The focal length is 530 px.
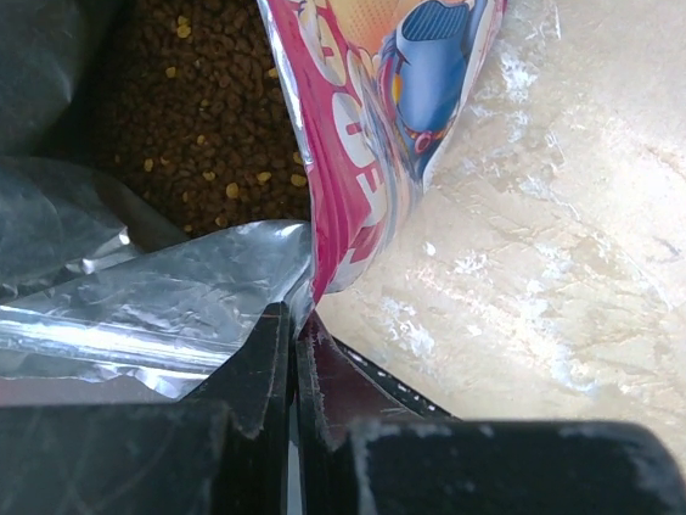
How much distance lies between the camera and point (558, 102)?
1.159 feet

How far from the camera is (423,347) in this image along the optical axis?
42.5 centimetres

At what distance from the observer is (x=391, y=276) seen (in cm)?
41.9

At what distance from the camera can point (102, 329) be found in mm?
155

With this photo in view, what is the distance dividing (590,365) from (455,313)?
0.323 feet

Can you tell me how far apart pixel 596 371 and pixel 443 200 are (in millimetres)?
162

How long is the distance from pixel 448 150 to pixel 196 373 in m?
0.285

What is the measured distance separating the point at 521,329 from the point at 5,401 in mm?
595

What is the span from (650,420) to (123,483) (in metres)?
0.432

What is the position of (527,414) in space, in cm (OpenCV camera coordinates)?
(13.8, 11.8, 41.1)

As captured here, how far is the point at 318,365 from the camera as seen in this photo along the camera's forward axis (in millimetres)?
97

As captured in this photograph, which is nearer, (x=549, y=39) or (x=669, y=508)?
(x=669, y=508)

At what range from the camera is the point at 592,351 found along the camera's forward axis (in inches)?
15.17

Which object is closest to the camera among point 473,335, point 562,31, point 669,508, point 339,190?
point 669,508

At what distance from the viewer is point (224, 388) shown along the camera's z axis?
0.084 m

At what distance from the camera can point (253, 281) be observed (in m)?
0.166

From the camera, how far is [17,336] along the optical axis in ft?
0.506

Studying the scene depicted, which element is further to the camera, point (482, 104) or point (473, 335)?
point (473, 335)

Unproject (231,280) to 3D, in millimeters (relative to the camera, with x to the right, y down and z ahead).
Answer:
(-36, 7, 167)

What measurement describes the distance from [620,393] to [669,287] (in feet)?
0.270

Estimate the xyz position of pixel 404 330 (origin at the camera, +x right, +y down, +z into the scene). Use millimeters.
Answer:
(48, 58, 427)

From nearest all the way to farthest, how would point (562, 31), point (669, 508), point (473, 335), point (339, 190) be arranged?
point (669, 508) → point (339, 190) → point (562, 31) → point (473, 335)

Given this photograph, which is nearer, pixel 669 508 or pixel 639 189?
pixel 669 508
